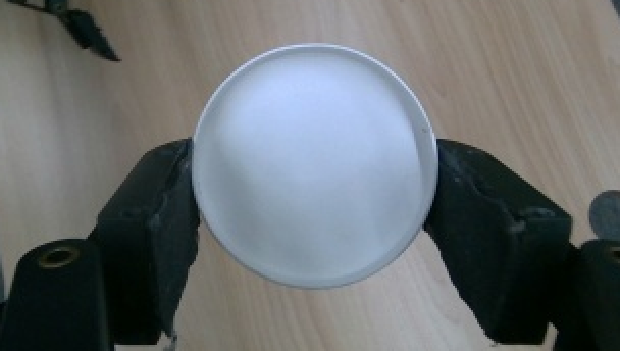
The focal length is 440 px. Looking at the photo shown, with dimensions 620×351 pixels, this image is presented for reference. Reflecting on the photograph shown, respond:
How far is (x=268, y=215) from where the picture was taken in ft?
0.30

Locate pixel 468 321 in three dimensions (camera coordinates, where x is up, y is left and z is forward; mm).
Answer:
(-119, -128, 381)

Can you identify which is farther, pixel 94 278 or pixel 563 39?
pixel 563 39

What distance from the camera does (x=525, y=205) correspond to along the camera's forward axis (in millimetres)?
74

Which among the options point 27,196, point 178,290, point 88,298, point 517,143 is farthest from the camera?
point 517,143

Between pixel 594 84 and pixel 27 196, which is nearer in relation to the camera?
pixel 27 196

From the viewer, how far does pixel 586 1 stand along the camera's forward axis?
430 millimetres

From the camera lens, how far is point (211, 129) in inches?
3.61

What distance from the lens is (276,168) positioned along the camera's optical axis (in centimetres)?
9.2

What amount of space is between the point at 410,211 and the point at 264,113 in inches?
1.42

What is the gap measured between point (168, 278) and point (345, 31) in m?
0.37

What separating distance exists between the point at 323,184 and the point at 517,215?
1.42 inches

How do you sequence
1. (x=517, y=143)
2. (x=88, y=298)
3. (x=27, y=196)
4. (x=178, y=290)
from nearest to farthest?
(x=88, y=298)
(x=178, y=290)
(x=27, y=196)
(x=517, y=143)

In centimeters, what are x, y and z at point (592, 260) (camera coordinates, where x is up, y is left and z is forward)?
(-1.2, -4.1, 6.9)

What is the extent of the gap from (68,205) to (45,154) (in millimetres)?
51

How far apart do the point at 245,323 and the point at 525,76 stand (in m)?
0.33

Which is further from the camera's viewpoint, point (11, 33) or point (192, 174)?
point (11, 33)

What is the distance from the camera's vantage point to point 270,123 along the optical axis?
92 millimetres

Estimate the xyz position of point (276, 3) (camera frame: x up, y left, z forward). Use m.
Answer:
(0.163, 0.032, 0.407)

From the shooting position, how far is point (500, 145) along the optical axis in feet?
1.32

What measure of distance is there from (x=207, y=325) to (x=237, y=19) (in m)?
0.27

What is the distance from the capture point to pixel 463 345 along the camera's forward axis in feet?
1.24

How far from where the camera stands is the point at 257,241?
91 millimetres
